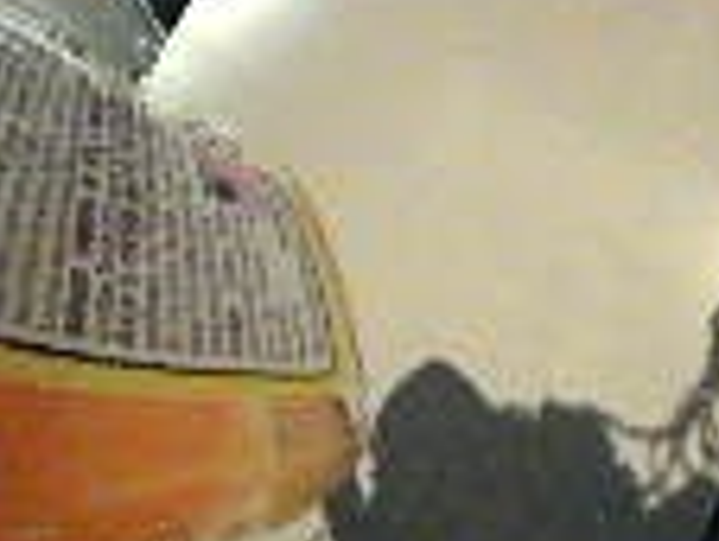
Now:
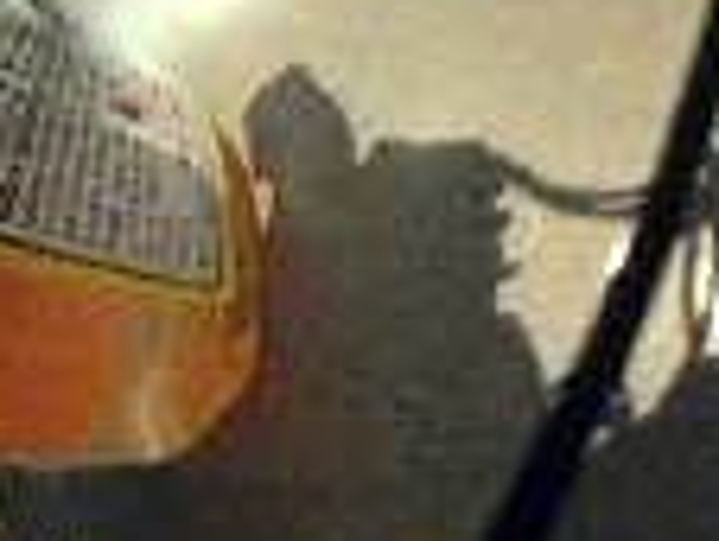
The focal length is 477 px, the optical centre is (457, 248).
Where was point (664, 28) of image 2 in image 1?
out of view
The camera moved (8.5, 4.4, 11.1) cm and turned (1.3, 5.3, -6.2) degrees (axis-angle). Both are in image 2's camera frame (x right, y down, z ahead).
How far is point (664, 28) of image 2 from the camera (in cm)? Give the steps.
Same point in image 1: out of view, so can't triangulate
Estimated depth ≈ 6.5 cm
